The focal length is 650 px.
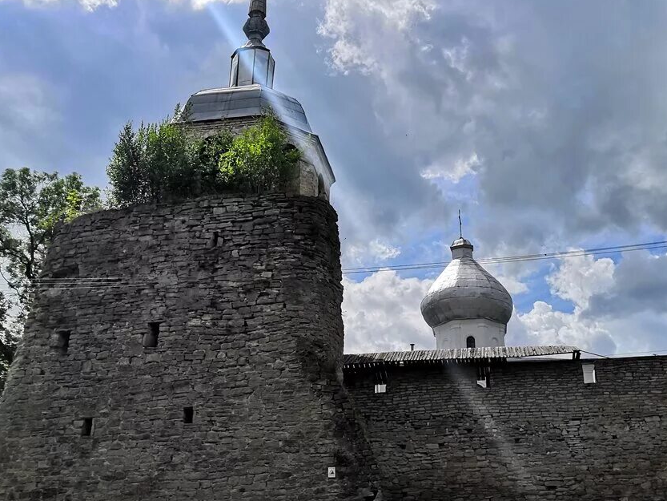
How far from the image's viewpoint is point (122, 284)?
1352 cm

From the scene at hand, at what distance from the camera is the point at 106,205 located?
15297 mm

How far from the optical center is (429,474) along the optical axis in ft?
44.6

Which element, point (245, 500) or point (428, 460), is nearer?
point (245, 500)

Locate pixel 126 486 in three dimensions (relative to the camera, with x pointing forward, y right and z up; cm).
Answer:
(1175, -356, -407)

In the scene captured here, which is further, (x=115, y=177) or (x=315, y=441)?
(x=115, y=177)

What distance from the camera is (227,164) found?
47.4 ft

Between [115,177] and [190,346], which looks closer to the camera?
[190,346]

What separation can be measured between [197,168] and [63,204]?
8216 millimetres

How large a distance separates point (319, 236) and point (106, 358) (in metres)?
4.67

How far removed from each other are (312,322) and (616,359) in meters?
7.10

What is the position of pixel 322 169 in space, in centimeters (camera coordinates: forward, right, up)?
(2252, -35, 279)

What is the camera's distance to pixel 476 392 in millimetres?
14129

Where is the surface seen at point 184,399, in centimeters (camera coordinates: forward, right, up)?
(1215, -267, -269)

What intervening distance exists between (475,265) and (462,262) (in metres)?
0.58

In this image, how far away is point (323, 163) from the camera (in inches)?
897

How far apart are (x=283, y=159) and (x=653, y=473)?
34.0ft

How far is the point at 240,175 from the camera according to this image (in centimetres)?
1441

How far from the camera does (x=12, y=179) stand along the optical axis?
20943mm

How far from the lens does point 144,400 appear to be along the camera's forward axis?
12347 mm

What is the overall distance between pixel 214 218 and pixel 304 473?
5338mm
